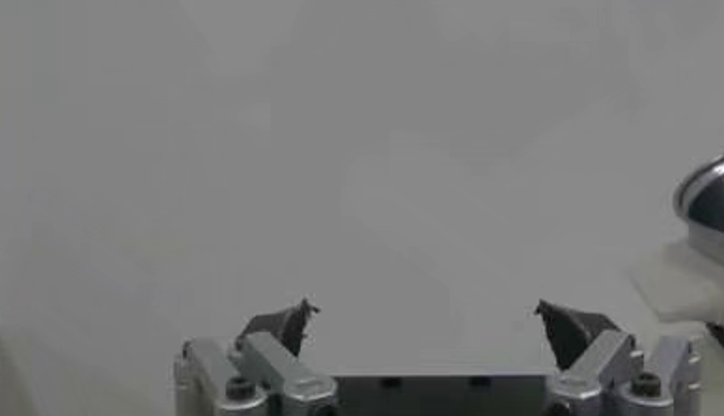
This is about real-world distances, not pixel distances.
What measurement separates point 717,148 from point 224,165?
1.648 feet

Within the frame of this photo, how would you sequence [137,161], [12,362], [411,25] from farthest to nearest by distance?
[12,362]
[137,161]
[411,25]

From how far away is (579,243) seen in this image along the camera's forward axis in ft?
2.066

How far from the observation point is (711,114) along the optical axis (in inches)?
23.25

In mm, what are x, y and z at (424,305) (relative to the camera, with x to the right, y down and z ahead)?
(67, 102, 657)

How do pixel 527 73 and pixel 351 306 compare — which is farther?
pixel 351 306

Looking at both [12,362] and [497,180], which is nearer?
[497,180]

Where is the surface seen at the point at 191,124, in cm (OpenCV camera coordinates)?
(-17.4, -8.7, 63.4)

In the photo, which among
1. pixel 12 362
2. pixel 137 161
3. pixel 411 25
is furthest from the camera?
pixel 12 362

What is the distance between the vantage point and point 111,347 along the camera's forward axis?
0.692 metres

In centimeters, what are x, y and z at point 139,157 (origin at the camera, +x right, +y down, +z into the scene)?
(-23.0, -5.3, 64.5)

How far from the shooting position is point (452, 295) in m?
0.652

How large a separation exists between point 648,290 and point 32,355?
645 mm

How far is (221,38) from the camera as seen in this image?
24.18 inches

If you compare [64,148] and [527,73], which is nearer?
[527,73]

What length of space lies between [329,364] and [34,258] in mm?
336

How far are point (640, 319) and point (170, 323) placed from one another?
50.3 cm

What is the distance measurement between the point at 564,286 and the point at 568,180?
114 millimetres

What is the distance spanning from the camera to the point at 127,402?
70.5cm

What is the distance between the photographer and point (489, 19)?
23.20 inches

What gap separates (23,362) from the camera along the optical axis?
2.305ft

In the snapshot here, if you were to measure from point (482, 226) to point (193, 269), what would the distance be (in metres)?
0.309

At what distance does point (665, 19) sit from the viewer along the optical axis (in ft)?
1.887
